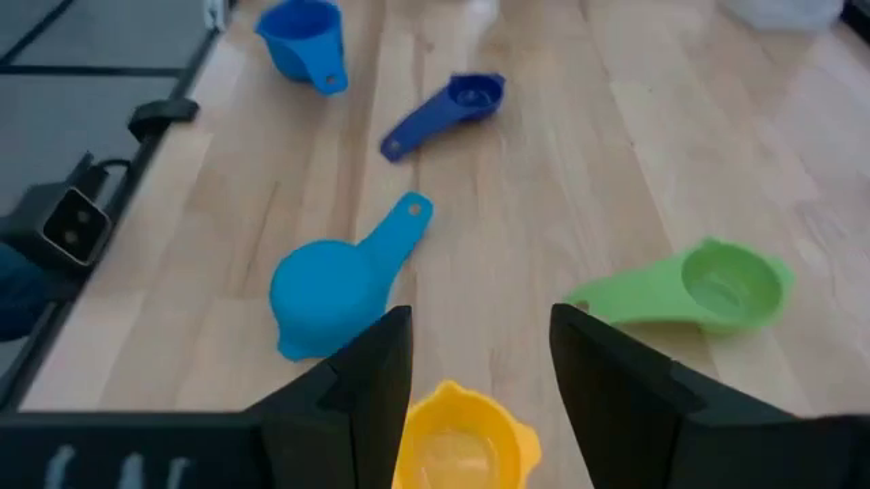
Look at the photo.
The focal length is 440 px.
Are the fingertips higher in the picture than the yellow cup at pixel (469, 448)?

Yes

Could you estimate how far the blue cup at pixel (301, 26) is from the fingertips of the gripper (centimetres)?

About 42.8 centimetres

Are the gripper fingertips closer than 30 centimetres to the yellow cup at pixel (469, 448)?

Yes

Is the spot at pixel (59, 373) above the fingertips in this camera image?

No

